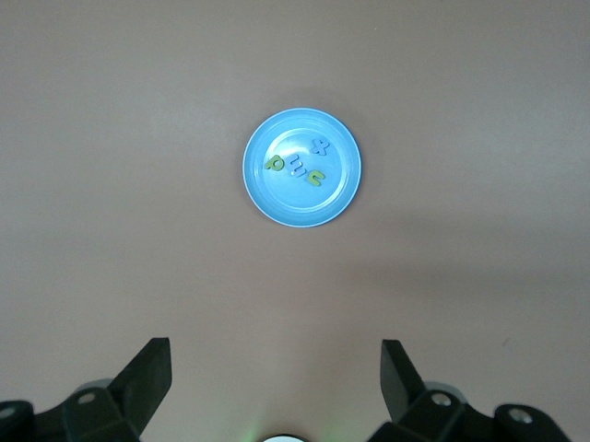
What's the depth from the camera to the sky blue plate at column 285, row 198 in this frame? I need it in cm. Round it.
63 cm
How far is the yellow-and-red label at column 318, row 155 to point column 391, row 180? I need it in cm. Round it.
Not found
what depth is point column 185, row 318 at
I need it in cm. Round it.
68 cm
